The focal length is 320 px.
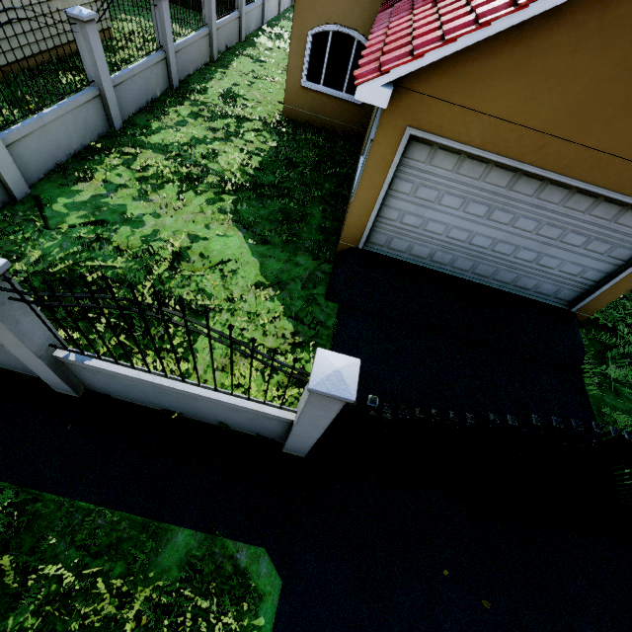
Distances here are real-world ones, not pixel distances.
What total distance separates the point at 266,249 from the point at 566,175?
18.1 ft

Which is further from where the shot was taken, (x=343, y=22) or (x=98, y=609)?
(x=343, y=22)

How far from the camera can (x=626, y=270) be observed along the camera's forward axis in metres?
6.18

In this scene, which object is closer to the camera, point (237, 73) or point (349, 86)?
point (349, 86)

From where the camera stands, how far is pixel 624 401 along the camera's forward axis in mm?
6539

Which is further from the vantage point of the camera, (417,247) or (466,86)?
(417,247)

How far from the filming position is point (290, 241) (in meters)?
7.27

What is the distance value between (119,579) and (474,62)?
25.6 feet

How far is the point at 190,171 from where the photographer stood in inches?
315

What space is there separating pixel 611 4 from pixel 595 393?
6.38 meters

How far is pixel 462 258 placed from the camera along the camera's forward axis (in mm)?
6859

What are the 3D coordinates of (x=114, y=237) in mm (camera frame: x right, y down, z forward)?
(-4044, -1572, 6328)

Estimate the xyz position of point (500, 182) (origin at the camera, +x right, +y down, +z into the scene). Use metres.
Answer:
(3.21, -2.33, 5.50)

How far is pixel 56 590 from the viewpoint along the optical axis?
3.47 meters

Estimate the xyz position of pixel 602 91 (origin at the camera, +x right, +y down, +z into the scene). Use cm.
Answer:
(385, -302, 425)

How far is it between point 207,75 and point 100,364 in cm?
1236

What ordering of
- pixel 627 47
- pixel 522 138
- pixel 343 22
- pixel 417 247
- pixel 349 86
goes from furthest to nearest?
pixel 349 86 → pixel 343 22 → pixel 417 247 → pixel 522 138 → pixel 627 47

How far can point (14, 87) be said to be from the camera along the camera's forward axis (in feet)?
28.4

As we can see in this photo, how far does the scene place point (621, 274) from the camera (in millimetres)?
6258

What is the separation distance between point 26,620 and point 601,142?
30.8 ft

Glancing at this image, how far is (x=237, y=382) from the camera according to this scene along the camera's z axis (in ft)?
16.9

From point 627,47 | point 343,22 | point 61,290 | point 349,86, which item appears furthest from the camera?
point 349,86

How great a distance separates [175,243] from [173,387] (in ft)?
12.1
